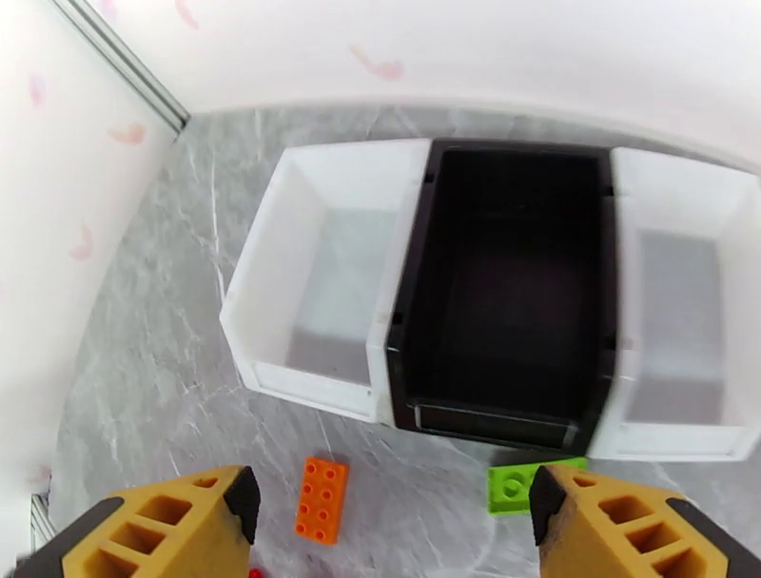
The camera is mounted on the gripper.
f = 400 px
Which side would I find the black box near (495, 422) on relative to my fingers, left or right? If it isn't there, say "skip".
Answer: Right.
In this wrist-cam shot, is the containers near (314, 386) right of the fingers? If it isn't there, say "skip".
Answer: No.
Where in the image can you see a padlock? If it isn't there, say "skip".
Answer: skip
